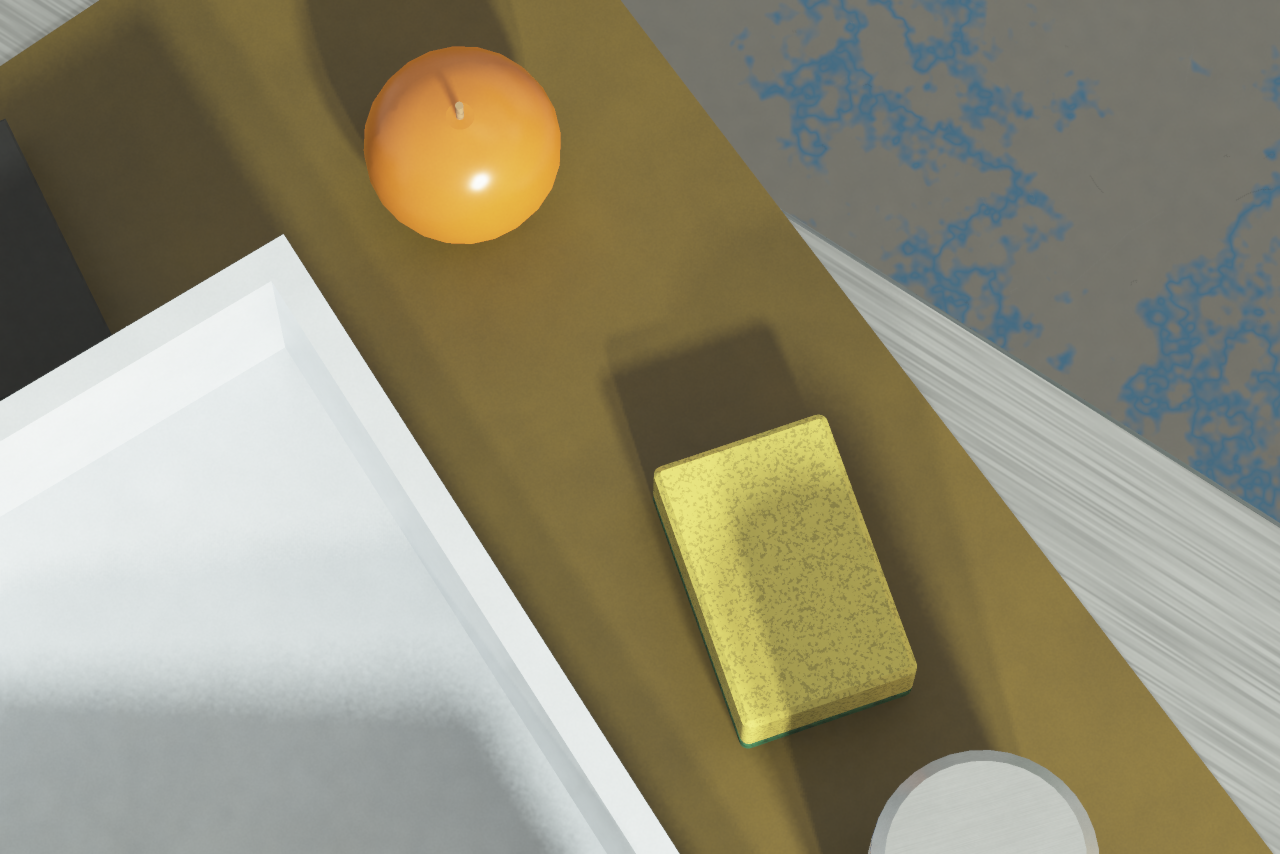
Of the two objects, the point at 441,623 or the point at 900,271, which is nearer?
the point at 441,623

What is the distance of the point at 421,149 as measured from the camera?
1634 mm

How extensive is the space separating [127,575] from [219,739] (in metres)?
0.060

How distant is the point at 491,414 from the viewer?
1668 millimetres

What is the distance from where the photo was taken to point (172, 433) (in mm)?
1662

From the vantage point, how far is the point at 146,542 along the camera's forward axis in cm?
165.3

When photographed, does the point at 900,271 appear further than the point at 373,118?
Yes

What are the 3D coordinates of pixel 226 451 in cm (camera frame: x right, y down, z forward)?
(-13.0, 0.8, 166.1)

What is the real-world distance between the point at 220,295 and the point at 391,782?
0.531 feet

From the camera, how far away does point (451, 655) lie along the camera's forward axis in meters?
1.644

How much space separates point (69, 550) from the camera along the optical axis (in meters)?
1.652

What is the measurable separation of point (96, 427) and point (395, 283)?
0.369ft

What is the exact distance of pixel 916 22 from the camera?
240.9cm

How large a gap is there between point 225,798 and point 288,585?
70 mm

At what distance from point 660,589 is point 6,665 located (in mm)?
205

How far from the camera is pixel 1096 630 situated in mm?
1651

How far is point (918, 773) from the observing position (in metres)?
1.517

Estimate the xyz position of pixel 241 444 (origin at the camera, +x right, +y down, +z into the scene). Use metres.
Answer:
(-0.126, 0.006, 1.662)

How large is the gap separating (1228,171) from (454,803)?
858mm

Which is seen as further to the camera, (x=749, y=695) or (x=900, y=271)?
(x=900, y=271)

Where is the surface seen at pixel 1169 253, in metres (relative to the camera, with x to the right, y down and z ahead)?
(0.239, -0.078, 2.380)
